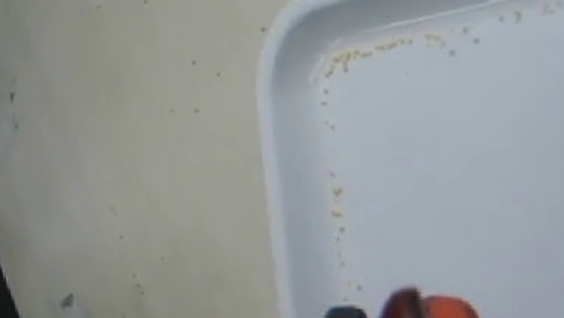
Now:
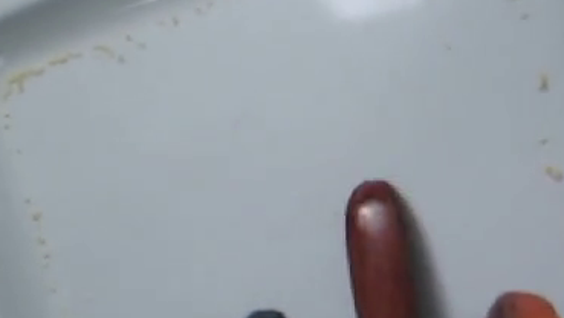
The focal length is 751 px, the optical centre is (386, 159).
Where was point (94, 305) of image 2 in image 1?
[380, 284]
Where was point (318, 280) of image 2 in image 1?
out of view
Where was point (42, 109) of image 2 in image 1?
[361, 89]
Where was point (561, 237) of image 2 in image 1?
out of view
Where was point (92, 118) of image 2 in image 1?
[411, 104]
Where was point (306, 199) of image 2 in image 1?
out of view
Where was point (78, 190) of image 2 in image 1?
[384, 172]
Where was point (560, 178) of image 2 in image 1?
out of view
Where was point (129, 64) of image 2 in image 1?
[459, 57]
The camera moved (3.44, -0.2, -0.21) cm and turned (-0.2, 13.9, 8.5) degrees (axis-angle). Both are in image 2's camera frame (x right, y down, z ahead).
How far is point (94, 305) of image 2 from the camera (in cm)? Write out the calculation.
In image 1: (380, 284)
Lens distortion: small
With the camera's turn undone = (380, 284) rotated by (0.2, -13.9, -8.5) degrees = (214, 298)
Disparity in x = 214 − 94 = 120 px
Pixels from centre = 214 − 386 = -172 px
Depth = (focal length × move right − pixels from centre × move ahead) / disparity = (751 × 3.44 − (-172) × (-0.21)) / 120 = (2583.44 − 36.12) / 120 = 2547.32 / 120 = 21.2 cm
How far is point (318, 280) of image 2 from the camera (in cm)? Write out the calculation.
In image 1: out of view, so can't triangulate
Estimated depth ≈ 18.2 cm
